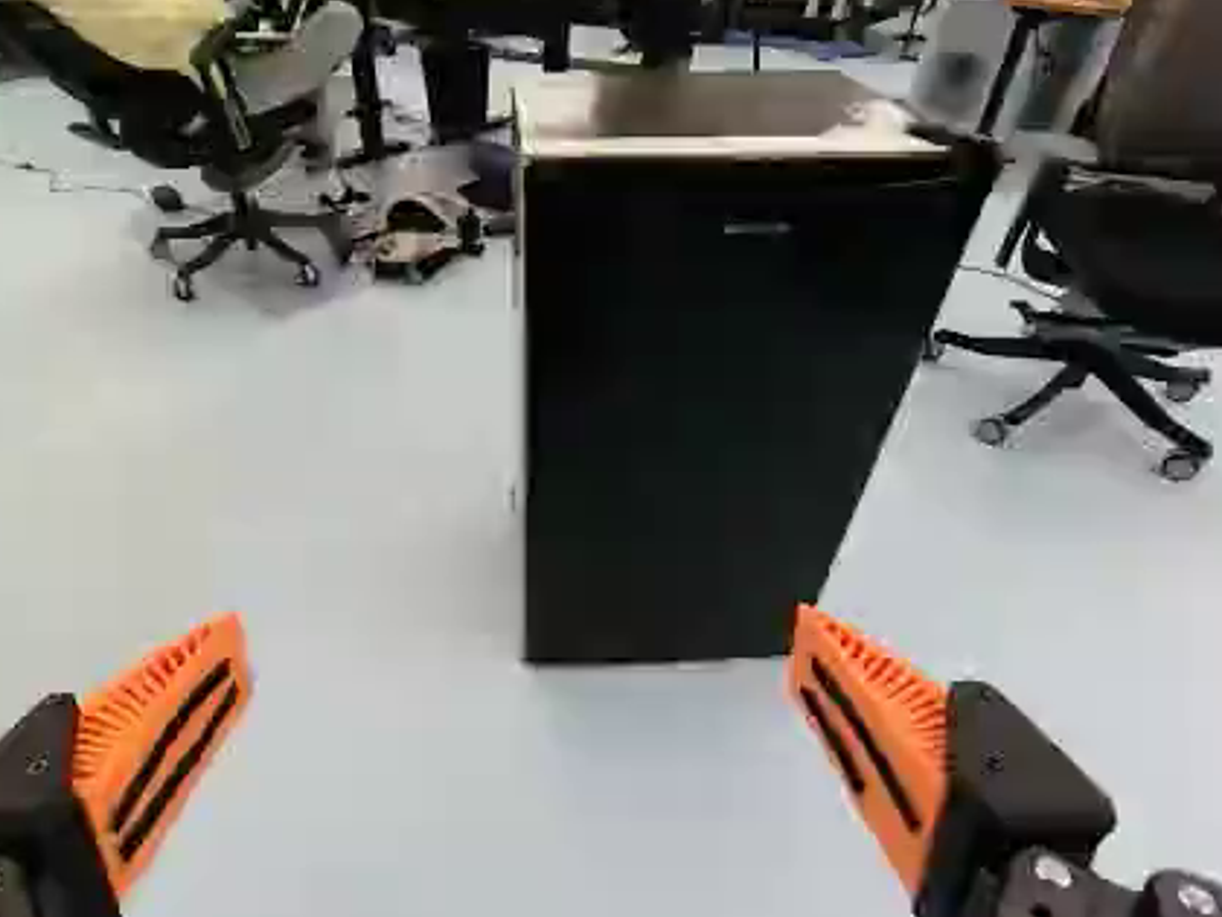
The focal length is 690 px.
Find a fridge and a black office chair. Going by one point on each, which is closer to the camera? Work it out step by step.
Fridge: pixel (725, 406), depth ≈ 84.0 cm
Black office chair: pixel (1208, 161), depth ≈ 140.7 cm
Comparison: 84.0 < 140.7
Closer to the camera: fridge
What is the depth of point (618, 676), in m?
1.134
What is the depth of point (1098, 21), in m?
2.736
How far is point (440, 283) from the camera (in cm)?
226.6
